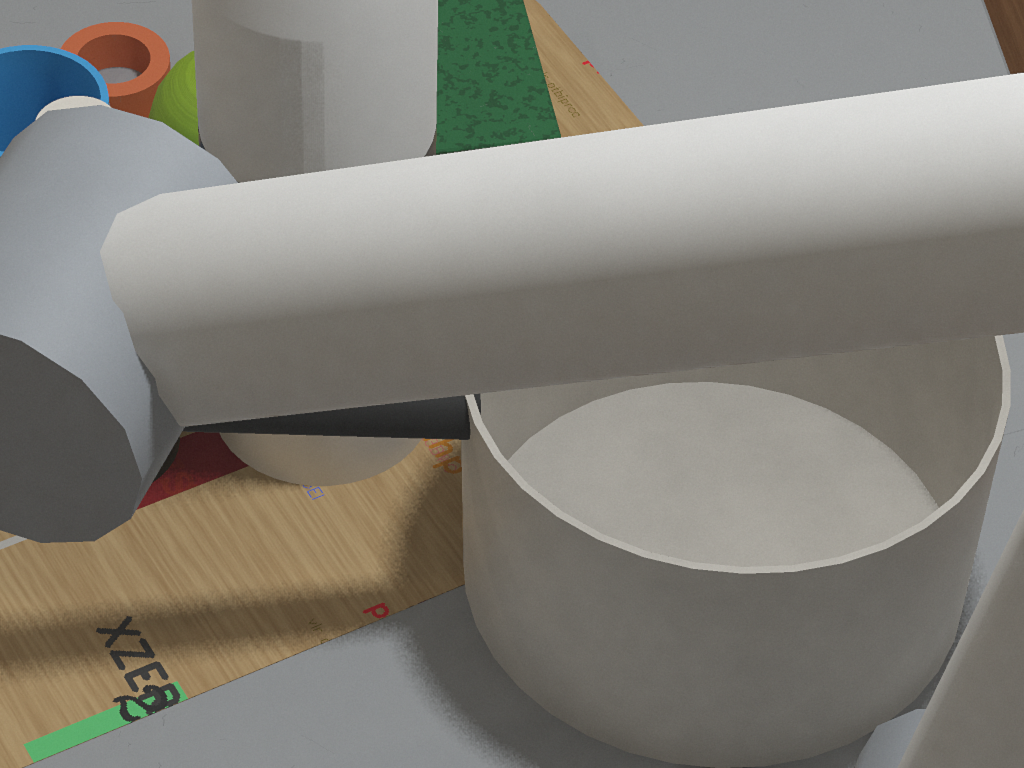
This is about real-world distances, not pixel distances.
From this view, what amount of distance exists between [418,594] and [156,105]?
25.0 centimetres

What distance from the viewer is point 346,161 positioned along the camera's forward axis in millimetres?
1238

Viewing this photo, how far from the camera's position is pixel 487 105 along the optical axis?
1.474 metres

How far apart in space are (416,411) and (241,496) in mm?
146

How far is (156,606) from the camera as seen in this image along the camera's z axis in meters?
1.320

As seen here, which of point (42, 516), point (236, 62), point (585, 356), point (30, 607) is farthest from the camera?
point (30, 607)

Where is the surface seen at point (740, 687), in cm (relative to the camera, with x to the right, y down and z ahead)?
(8.2, 10.8, 123.8)

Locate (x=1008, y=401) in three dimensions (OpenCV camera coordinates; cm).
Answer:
(17.9, 0.6, 124.8)

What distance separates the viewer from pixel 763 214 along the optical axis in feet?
2.824

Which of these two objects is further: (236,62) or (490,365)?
(236,62)

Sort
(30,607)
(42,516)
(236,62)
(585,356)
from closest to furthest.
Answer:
1. (585,356)
2. (42,516)
3. (236,62)
4. (30,607)

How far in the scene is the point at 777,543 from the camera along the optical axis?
134.5cm

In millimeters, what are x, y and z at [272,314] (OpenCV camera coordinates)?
(-63, -18, 912)

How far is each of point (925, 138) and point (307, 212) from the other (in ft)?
0.555

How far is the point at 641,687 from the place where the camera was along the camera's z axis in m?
1.248

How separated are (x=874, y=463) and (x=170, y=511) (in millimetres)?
279

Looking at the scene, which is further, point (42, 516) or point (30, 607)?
point (30, 607)

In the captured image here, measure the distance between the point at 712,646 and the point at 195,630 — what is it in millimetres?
211

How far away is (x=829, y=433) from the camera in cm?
138.5

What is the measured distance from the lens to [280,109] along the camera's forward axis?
1220 mm

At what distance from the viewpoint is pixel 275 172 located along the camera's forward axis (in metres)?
1.243

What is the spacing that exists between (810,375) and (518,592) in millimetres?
191

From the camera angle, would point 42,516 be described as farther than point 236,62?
No
